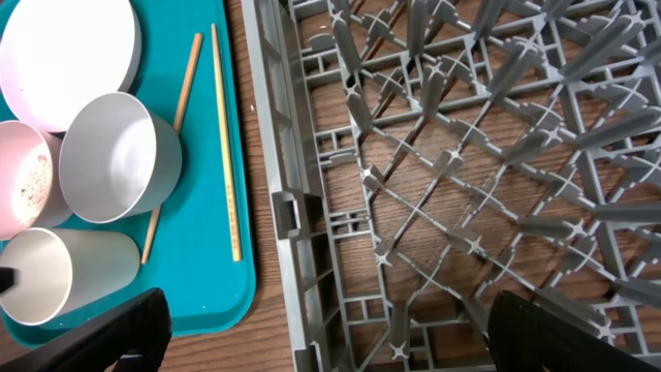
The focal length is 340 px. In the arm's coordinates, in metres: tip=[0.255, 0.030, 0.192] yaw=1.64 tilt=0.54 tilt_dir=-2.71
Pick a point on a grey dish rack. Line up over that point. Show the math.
Grey dish rack: pixel (609, 72)
Where the gripper would land: (375, 244)
Error right in the image ≈ 0.173 m
Error up in the image ≈ 0.130 m
Image right, in the arm's axes = (cos(yaw), sin(yaw)) = (cos(1.64), sin(1.64)) = (-0.069, 0.998)
Image up, in the arm's axes = (-sin(yaw), cos(yaw)) = (-0.998, -0.069)
Move = error right × image right + error up × image up = 0.173 × (-0.069, 0.998) + 0.130 × (-0.998, -0.069) = (-0.142, 0.164) m
Goal = tip + move = (0.255, 0.030) + (-0.142, 0.164) = (0.113, 0.194) m
Length of the move = √((-0.142)² + 0.164²) = 0.217 m
Lined up to begin with (within 0.02 m)? 0.217 ≥ 0.02, so no
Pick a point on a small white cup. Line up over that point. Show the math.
Small white cup: pixel (74, 264)
Where the gripper would land: (375, 244)
Error right in the image ≈ -0.228 m
Error up in the image ≈ -0.016 m
Image right, in the arm's axes = (cos(yaw), sin(yaw)) = (cos(1.64), sin(1.64)) = (-0.069, 0.998)
Image up, in the arm's axes = (-sin(yaw), cos(yaw)) = (-0.998, -0.069)
Move = error right × image right + error up × image up = -0.228 × (-0.069, 0.998) + (-0.016) × (-0.998, -0.069) = (0.032, -0.226) m
Goal = tip + move = (0.255, 0.030) + (0.032, -0.226) = (0.287, -0.196) m
Length of the move = √(0.032² + (-0.226)²) = 0.228 m
Lined up to begin with (within 0.02 m)? 0.228 ≥ 0.02, so no
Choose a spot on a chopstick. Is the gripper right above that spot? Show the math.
Chopstick: pixel (196, 48)
Where the gripper would land: (375, 244)
Error right in the image ≈ -0.181 m
Error up in the image ≈ 0.192 m
Image right, in the arm's axes = (cos(yaw), sin(yaw)) = (cos(1.64), sin(1.64)) = (-0.069, 0.998)
Image up, in the arm's axes = (-sin(yaw), cos(yaw)) = (-0.998, -0.069)
Move = error right × image right + error up × image up = -0.181 × (-0.069, 0.998) + 0.192 × (-0.998, -0.069) = (-0.179, -0.194) m
Goal = tip + move = (0.255, 0.030) + (-0.179, -0.194) = (0.076, -0.164) m
Length of the move = √((-0.179)² + (-0.194)²) = 0.264 m
Lined up (within 0.02 m)? 0.264 ≥ 0.02, so no
